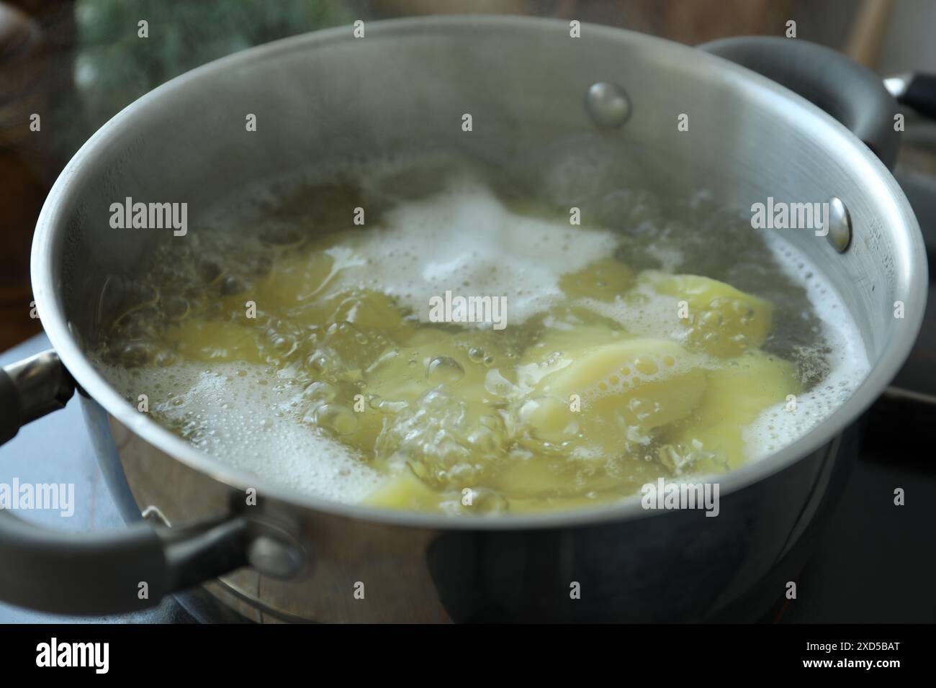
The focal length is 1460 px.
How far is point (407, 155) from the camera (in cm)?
51.0
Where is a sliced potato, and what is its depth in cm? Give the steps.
Position in the image: (717, 314)
Edges: (645, 273), (764, 339)
Apparent span = sqrt((764 - 645)**2 + (339 - 273)**2) = 136 px
True span ~ 4.1 cm
Distance from the camera = focal length * true span / apparent span = 1460 * 4.1 / 136 = 44.0 cm
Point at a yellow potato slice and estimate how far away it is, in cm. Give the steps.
Position in the image: (615, 393)
Edges: (521, 419), (703, 370)
Apparent span = sqrt((703 - 521)**2 + (419 - 370)**2) = 188 px
True span ~ 5.1 cm
Distance from the camera = focal length * true span / apparent span = 1460 * 5.1 / 188 = 39.6 cm
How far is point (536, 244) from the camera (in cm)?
48.7
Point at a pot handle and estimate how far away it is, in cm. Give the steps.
Position in the image: (823, 84)
Edges: (703, 43), (899, 134)
Apparent span = sqrt((899 - 703)**2 + (134 - 43)**2) = 216 px
True span ~ 6.7 cm
Distance from the camera = focal length * true span / apparent span = 1460 * 6.7 / 216 = 45.3 cm
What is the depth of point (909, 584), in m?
0.387
